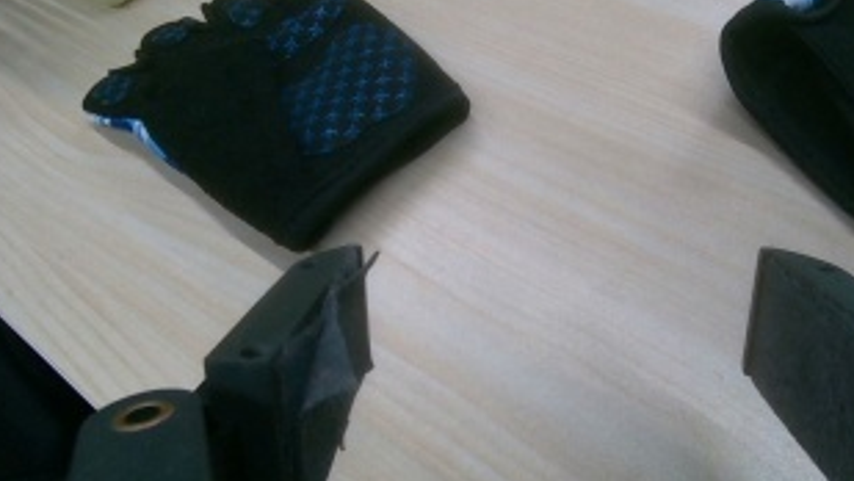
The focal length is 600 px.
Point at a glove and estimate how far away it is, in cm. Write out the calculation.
Position in the image: (286, 98)
Endpoints: (197, 184), (373, 8)
Apparent size = √((373 − 197)² + (184 − 8)²) = 249 px
True size ≈ 8.1 cm
Depth = focal length × true size ÷ apparent size = 600 × 8.1 ÷ 249 = 19.5 cm
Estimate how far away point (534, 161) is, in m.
0.171
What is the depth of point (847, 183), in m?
0.147
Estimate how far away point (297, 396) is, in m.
0.070
